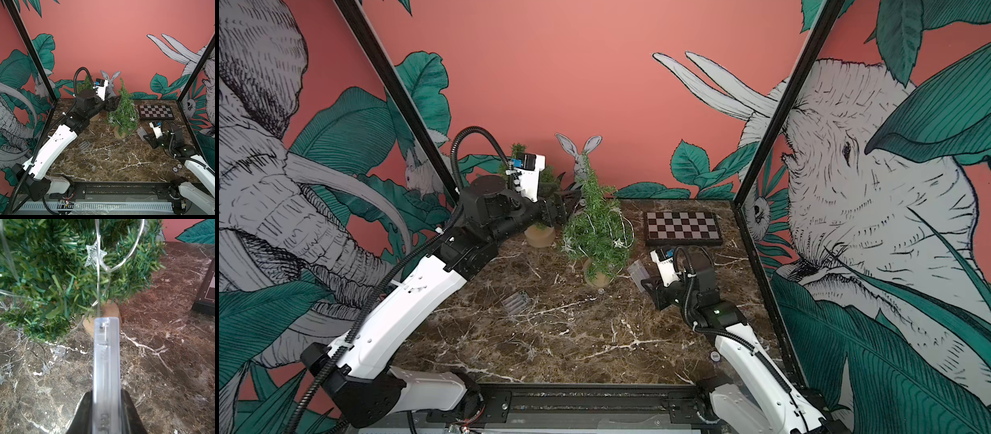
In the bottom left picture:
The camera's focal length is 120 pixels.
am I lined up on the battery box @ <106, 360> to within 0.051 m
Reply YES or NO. YES
